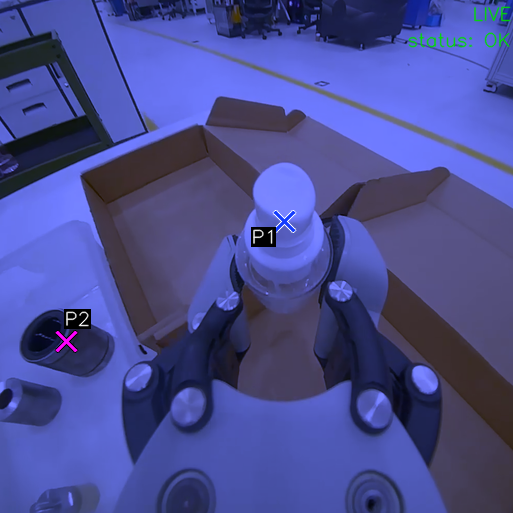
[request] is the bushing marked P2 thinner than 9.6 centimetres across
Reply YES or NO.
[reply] YES
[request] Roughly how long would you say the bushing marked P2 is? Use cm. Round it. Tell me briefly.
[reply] 8 centimetres.
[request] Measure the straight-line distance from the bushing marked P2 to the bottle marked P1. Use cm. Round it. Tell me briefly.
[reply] roughly 27 centimetres
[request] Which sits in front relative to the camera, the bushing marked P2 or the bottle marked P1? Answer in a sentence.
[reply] The bottle is the nearer one.
